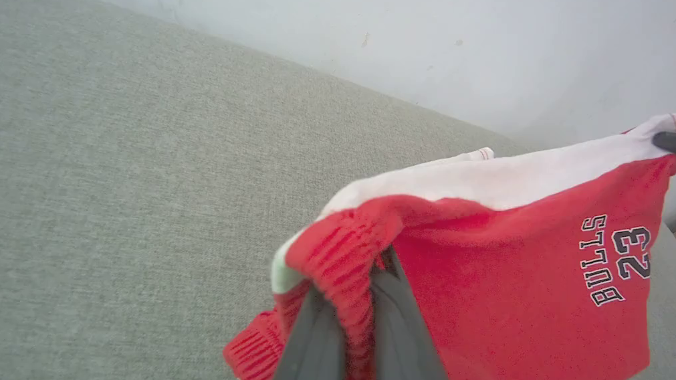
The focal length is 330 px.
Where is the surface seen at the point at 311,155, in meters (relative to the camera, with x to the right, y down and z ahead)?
(-0.019, -0.025, 0.243)

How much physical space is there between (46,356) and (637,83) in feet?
2.482

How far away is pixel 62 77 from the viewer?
21.6 centimetres

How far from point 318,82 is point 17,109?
0.693 feet

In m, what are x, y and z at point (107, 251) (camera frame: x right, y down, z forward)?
(-0.105, 0.028, 0.160)

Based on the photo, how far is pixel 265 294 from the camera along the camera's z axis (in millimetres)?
170

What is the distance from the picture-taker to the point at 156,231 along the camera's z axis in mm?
173

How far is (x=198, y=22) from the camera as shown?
442 mm

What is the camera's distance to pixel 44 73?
0.701 feet

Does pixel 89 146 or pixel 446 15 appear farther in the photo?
pixel 446 15

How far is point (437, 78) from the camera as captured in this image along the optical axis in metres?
0.501

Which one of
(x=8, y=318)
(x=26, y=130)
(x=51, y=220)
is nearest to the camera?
(x=8, y=318)

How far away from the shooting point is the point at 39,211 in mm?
162

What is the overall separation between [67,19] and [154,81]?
95 millimetres

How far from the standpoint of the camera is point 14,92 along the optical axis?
0.197 m

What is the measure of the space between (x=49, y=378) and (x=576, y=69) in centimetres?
65.2

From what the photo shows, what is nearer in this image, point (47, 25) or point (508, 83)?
point (47, 25)
